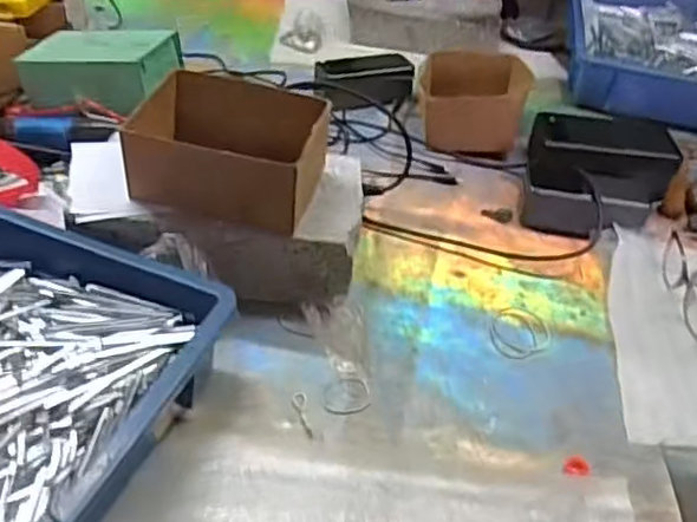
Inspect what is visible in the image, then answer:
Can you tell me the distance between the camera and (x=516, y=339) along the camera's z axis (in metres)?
0.630

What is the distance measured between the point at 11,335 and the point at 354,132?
1.524 feet

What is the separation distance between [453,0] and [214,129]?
570mm

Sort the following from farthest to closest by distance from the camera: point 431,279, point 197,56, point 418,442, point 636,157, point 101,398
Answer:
1. point 197,56
2. point 636,157
3. point 431,279
4. point 418,442
5. point 101,398

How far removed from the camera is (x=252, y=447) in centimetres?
50.7

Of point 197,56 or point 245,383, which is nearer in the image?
point 245,383

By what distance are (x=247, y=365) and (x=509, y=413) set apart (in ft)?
0.706

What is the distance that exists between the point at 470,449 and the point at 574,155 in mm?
357

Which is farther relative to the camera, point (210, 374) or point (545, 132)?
point (545, 132)

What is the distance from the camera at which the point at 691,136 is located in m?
0.916

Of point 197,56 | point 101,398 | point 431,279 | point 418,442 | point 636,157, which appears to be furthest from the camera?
point 197,56

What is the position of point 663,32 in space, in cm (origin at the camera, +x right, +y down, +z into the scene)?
(50.1, -36.4, 113.0)

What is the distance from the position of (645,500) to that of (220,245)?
0.382 m

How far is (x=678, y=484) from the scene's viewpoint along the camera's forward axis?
53.2 cm

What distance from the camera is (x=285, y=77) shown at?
87.5cm

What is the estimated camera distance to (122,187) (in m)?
0.598

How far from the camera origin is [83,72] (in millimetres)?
732

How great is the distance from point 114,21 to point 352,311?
703mm

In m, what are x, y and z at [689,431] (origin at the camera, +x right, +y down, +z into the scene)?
(0.272, 0.136, 0.566)

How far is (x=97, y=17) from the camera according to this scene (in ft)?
3.493

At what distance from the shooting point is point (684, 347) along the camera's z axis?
64.4 centimetres

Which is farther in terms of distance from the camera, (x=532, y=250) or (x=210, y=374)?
(x=532, y=250)

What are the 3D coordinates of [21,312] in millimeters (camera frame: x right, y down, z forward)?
(-248, 39, 539)
